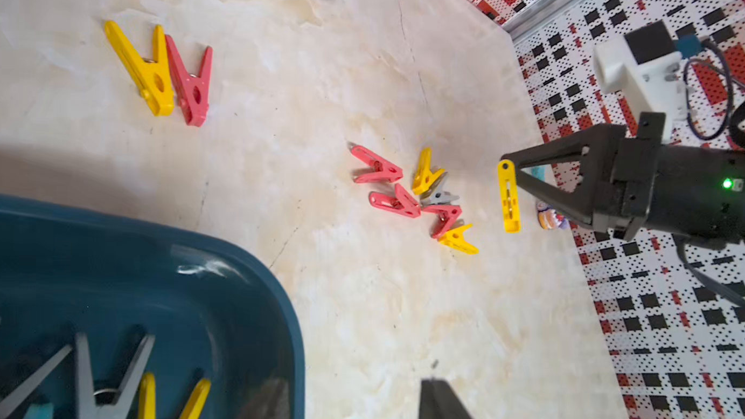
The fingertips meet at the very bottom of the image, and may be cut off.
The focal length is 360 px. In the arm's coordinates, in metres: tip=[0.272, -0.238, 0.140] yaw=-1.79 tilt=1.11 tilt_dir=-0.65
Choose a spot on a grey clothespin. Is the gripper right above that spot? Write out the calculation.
Grey clothespin: pixel (96, 416)
Going straight down, the gripper lands at: (197, 398)
Gap right in the picture ≈ -0.040 m
Gap up in the picture ≈ -0.006 m
Picture right, in the arm's axes = (cos(yaw), sin(yaw)) = (cos(-1.79), sin(-1.79)) = (-0.217, -0.976)
Picture up, in the arm's axes = (-sin(yaw), cos(yaw)) = (0.976, -0.217)
Move = gap right · picture right + gap up · picture up = -0.040 · (-0.217, -0.976) + (-0.006) · (0.976, -0.217) = (0.003, 0.040) m
Goal = tip + move = (0.272, -0.238) + (0.003, 0.040) = (0.275, -0.198) m
Length of the move = √(0.003² + 0.040²) = 0.040 m
Lined up (within 0.02 m)? 0.040 ≥ 0.02, so no
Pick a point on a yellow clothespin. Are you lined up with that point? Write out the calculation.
Yellow clothespin: pixel (150, 74)
Going straight down, the gripper lands at: (197, 398)
Gap right in the picture ≈ -0.058 m
Gap up in the picture ≈ 0.154 m
Picture right, in the arm's axes = (cos(yaw), sin(yaw)) = (cos(-1.79), sin(-1.79)) = (-0.217, -0.976)
Picture up, in the arm's axes = (-sin(yaw), cos(yaw)) = (0.976, -0.217)
Move = gap right · picture right + gap up · picture up = -0.058 · (-0.217, -0.976) + 0.154 · (0.976, -0.217) = (0.163, 0.023) m
Goal = tip + move = (0.272, -0.238) + (0.163, 0.023) = (0.435, -0.215) m
Length of the move = √(0.163² + 0.023²) = 0.165 m
Lined up (within 0.02 m)? 0.165 ≥ 0.02, so no
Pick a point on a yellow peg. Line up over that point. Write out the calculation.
Yellow peg: pixel (506, 168)
Going straight down, the gripper lands at: (197, 398)
Gap right in the picture ≈ 0.197 m
Gap up in the picture ≈ 0.159 m
Picture right, in the arm's axes = (cos(yaw), sin(yaw)) = (cos(-1.79), sin(-1.79)) = (-0.217, -0.976)
Picture up, in the arm's axes = (-sin(yaw), cos(yaw)) = (0.976, -0.217)
Move = gap right · picture right + gap up · picture up = 0.197 · (-0.217, -0.976) + 0.159 · (0.976, -0.217) = (0.112, -0.227) m
Goal = tip + move = (0.272, -0.238) + (0.112, -0.227) = (0.384, -0.465) m
Length of the move = √(0.112² + (-0.227)²) = 0.253 m
Lined up before moving (within 0.02 m)? 0.253 ≥ 0.02, so no
